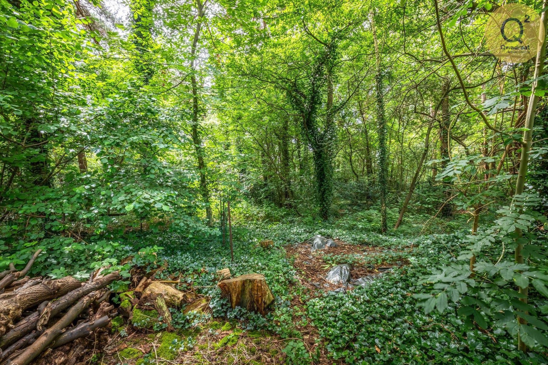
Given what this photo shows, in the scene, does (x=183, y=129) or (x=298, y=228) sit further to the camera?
(x=298, y=228)

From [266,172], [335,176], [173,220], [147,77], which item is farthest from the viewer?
[335,176]

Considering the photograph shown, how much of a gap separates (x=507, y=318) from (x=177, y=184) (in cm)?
467

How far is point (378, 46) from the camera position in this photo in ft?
20.0

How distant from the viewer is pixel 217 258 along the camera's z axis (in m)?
4.41

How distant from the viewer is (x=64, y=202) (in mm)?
3199

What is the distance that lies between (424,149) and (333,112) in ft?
11.8

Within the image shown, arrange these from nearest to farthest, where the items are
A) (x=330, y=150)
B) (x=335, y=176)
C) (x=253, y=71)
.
(x=253, y=71) < (x=330, y=150) < (x=335, y=176)

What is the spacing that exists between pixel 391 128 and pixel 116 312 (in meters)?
8.12

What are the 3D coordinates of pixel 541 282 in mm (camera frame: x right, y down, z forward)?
(1339, 499, 956)

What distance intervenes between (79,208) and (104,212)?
458 mm

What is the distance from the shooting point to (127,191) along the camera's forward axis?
11.6ft

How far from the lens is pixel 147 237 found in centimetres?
452

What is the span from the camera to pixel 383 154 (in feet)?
24.4

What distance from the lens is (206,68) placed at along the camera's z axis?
581cm

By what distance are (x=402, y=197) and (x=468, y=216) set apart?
3079mm

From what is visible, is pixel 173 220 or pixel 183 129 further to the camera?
pixel 183 129

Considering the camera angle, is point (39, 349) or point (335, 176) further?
point (335, 176)

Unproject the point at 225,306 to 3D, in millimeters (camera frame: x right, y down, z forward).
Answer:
(-766, 1969, 3035)

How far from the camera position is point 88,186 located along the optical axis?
3332 mm

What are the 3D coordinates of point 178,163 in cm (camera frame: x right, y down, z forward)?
(-248, -50, 498)

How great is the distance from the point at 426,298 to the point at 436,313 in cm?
229

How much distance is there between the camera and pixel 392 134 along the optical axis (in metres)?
9.23
